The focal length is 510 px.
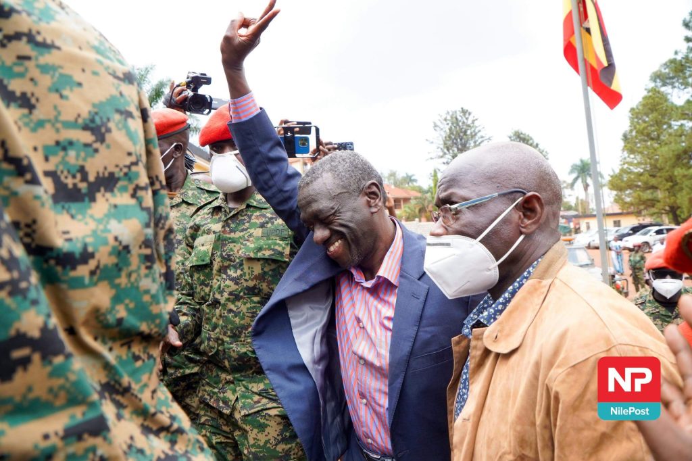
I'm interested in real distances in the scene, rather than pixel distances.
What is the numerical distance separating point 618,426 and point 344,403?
5.19 feet

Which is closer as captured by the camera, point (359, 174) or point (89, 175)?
point (89, 175)

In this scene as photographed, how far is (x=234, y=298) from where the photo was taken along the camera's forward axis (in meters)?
3.01

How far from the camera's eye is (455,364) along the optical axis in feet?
6.50

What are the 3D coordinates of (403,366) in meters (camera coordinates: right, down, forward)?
(0.24, 0.58, 2.19)

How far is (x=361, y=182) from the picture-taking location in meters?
2.58

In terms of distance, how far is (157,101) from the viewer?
73.3 ft

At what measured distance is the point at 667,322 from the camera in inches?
219

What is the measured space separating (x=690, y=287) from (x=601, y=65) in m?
3.43

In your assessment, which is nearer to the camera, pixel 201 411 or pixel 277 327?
pixel 277 327

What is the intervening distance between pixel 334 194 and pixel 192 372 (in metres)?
1.72

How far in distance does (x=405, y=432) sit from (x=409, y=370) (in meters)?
0.26

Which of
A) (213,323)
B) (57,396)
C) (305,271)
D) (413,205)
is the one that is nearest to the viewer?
(57,396)

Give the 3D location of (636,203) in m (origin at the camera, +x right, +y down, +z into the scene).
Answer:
(18.58, -1.75, 32.88)

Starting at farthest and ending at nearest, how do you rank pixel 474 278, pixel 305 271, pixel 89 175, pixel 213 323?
pixel 213 323 > pixel 305 271 > pixel 474 278 > pixel 89 175

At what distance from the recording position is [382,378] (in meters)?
2.30

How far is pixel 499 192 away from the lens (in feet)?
6.37

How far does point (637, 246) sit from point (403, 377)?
12.3m

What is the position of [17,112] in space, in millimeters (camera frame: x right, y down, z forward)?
(-492, -177, 771)

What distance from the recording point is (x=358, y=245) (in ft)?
8.20

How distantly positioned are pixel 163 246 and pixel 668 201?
1385 inches

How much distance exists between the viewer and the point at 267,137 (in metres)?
2.58

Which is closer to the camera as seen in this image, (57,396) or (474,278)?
(57,396)
